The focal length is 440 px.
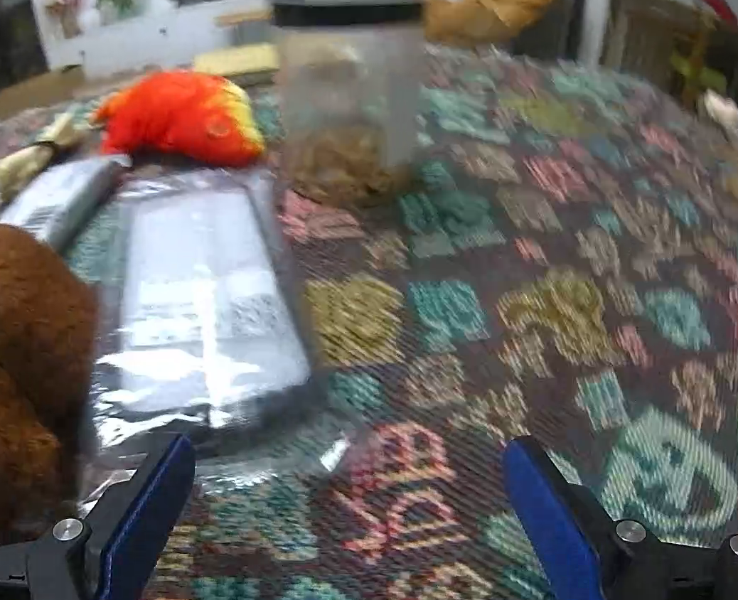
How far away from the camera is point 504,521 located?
0.127 metres

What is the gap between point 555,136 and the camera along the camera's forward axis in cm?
34.4

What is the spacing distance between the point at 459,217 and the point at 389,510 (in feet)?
0.553

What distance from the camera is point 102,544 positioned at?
58 millimetres

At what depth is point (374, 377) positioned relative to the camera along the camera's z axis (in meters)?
0.170

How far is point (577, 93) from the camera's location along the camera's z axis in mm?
448

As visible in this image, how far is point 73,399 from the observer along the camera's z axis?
0.462ft

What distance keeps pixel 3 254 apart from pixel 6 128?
21.82 inches

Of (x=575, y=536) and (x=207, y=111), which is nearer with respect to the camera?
(x=575, y=536)

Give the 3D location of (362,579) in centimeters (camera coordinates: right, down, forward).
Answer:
(-0.1, 8.5, 11.5)

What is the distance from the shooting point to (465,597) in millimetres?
109

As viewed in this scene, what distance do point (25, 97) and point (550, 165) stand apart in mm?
3074

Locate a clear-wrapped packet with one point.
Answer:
(209, 290)

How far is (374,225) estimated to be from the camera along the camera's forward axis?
23.9cm

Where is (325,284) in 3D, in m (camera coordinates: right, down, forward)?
(-0.020, -0.008, 0.206)

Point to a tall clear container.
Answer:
[351, 91]

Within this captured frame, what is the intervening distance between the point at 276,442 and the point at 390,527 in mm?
51

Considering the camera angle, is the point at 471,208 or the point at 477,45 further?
the point at 477,45

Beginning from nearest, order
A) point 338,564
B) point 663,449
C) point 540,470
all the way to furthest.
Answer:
point 540,470
point 338,564
point 663,449
